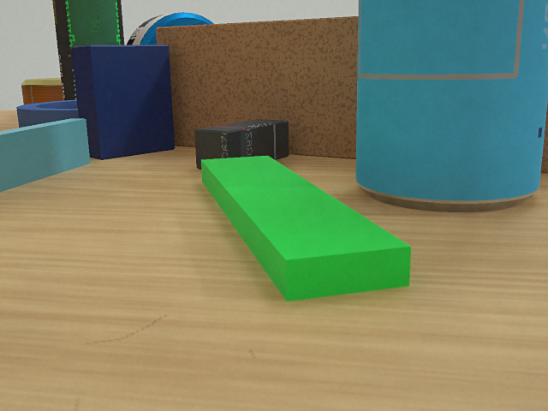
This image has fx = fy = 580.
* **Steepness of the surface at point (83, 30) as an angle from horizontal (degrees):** 90°
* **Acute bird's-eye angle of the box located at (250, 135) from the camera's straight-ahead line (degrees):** 35°
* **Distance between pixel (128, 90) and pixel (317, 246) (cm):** 21.2 centimeters
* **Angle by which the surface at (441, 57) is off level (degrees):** 90°
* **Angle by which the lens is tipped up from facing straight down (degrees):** 76°
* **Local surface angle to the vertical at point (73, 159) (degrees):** 0°
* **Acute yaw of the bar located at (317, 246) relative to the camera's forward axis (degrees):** 14°
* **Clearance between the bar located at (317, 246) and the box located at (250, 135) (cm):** 1.5 centimeters
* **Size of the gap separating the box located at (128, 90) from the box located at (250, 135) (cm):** 5.3 centimeters
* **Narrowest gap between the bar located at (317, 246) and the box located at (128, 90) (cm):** 8.5 centimeters
